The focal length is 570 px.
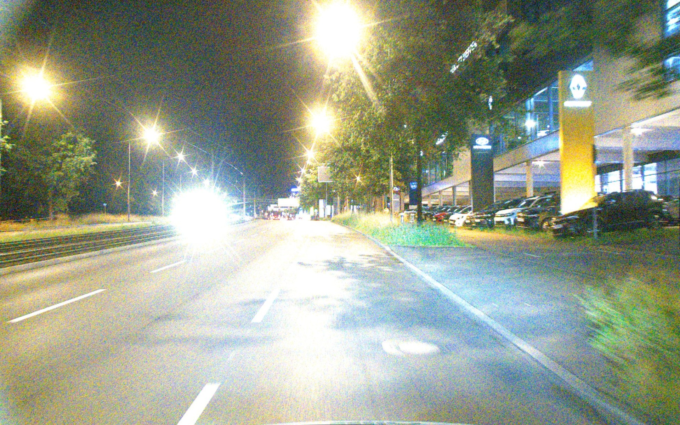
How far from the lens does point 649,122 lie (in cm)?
2580

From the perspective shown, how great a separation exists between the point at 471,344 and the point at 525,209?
21301mm

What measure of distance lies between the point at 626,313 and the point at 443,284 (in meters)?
5.63

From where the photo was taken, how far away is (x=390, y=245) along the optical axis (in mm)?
22548

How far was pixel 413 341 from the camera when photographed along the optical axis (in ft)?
22.2

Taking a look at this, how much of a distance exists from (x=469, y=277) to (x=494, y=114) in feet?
36.5

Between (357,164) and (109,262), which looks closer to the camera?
(109,262)

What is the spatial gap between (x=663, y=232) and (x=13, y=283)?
762 inches

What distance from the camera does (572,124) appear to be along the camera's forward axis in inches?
939

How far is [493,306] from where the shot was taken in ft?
29.1

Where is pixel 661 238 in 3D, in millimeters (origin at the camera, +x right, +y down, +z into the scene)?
(10070, 906, 18204)

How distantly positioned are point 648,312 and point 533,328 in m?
1.44

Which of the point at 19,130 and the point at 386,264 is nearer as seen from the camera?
the point at 386,264

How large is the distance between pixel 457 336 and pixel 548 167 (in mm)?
42656

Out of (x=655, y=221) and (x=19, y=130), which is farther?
(x=19, y=130)

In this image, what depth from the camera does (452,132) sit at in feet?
71.7

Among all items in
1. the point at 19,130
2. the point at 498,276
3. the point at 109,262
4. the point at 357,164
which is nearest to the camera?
the point at 498,276

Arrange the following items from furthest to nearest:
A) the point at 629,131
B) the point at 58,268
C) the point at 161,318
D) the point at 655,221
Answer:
the point at 629,131 → the point at 655,221 → the point at 58,268 → the point at 161,318

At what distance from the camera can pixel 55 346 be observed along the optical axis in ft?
20.9

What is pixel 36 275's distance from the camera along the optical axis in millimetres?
12735

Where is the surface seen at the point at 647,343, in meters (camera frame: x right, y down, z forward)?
(3.05, 1.29, 5.78)

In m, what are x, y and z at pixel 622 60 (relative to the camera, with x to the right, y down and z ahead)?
(3.07, -1.56, 6.33)

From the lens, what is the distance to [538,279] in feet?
36.5
